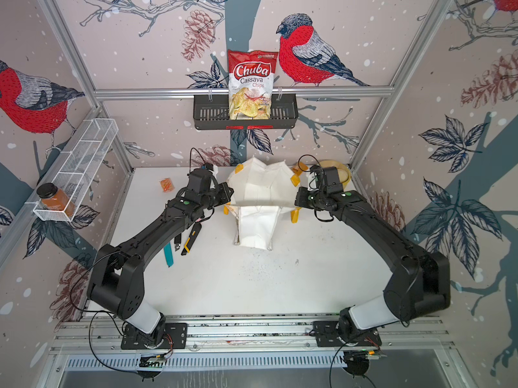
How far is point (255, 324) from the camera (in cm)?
77.7
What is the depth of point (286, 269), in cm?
89.1
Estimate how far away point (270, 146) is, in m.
1.20
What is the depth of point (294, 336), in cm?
75.5
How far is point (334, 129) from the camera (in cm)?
113.9
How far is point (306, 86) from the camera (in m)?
0.97
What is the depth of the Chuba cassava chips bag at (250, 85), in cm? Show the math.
Real size ≈ 16.4 cm
Edge pixels: (228, 85), (272, 85)
Size in the image = 272 − 228 = 44 px
Focal length ≈ 240 px
Depth = focal length × real size / size in the image = 240 × 16.4 / 44 = 89.5 cm
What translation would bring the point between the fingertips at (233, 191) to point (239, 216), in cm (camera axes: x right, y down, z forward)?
2.0, 8.2, -7.3
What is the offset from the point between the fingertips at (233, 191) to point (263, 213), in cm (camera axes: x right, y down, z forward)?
10.2, 7.4, -6.0
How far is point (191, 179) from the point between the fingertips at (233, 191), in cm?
23.6
